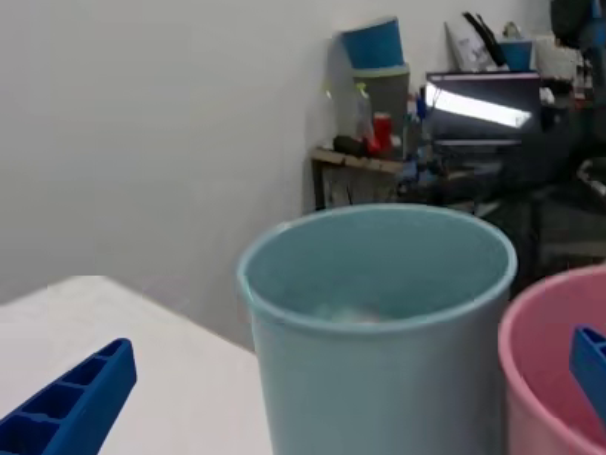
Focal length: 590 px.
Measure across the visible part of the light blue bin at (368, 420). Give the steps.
True size ≈ 13.4 cm
Endpoints: (268, 420), (500, 420)
Apparent size = 500 - 268 = 232 px
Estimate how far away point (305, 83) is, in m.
1.872
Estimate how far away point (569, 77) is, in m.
2.573
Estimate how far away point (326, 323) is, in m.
0.280
